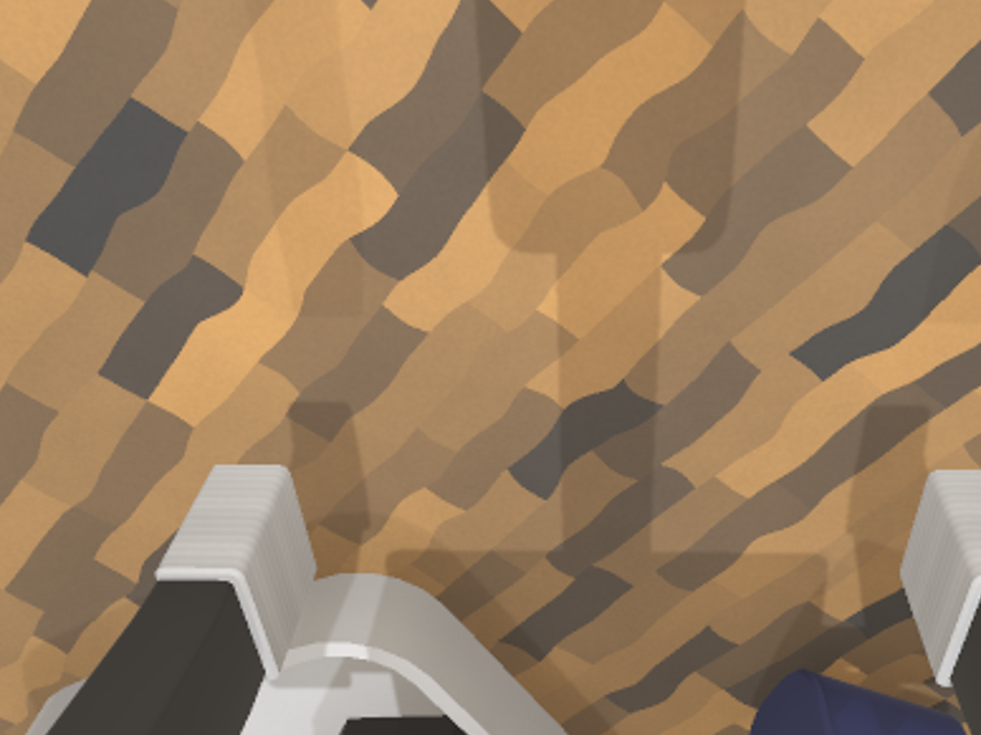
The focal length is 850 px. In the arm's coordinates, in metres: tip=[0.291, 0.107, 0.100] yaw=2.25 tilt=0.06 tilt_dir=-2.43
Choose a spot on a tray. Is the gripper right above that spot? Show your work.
Tray: pixel (474, 695)
Going straight down, the gripper lands at: (608, 405)
Gap right in the image ≈ -0.024 m
Gap up in the image ≈ -0.059 m
Image right, in the arm's axes = (cos(yaw), sin(yaw)) = (cos(2.25), sin(2.25)) = (-0.628, 0.778)
Image up, in the arm's axes = (-sin(yaw), cos(yaw)) = (-0.778, -0.628)
Move = gap right * image right + gap up * image up = -0.024 * (-0.628, 0.778) + (-0.059) * (-0.778, -0.628) = (0.061, 0.018) m
New position = tip + move = (0.291, 0.107) + (0.061, 0.018) = (0.352, 0.125) m
Length of the move = sqrt(0.061^2 + 0.018^2) = 0.064 m
Lined up (within 0.02 m)? 0.064 >= 0.02, so no
